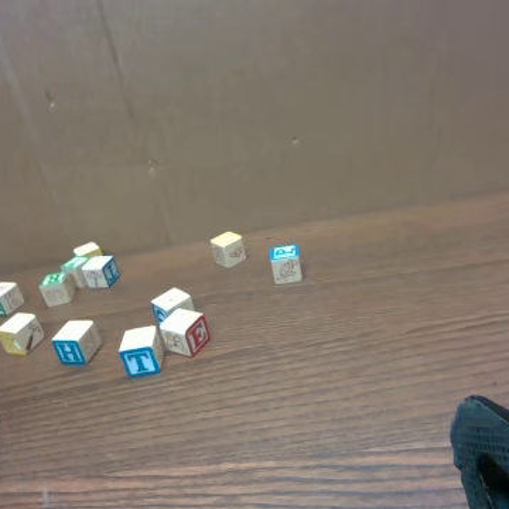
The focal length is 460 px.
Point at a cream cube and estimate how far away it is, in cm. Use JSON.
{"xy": [20, 332], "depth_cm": 46.9}
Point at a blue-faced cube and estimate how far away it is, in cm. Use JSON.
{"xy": [140, 347], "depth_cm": 39.4}
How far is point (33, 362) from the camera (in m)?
0.460
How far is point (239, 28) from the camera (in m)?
0.527
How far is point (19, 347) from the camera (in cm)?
47.1
